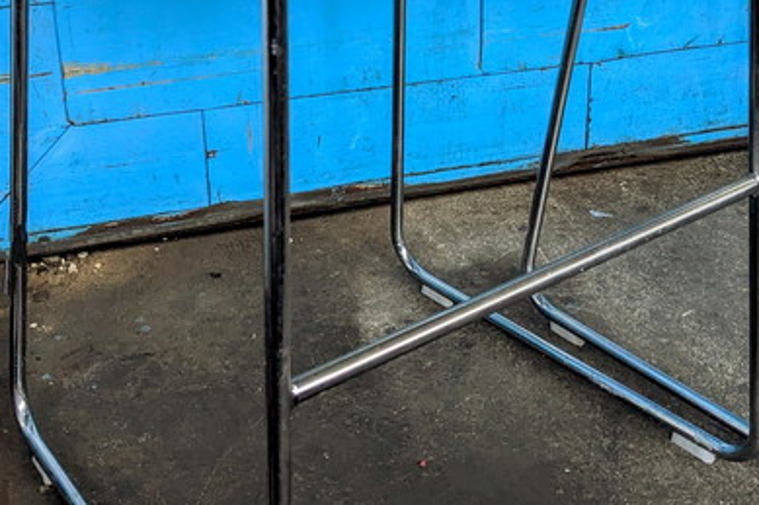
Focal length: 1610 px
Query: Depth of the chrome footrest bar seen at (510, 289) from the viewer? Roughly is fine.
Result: 1198 millimetres
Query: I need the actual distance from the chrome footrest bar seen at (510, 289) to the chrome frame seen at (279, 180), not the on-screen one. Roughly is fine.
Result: 252 millimetres
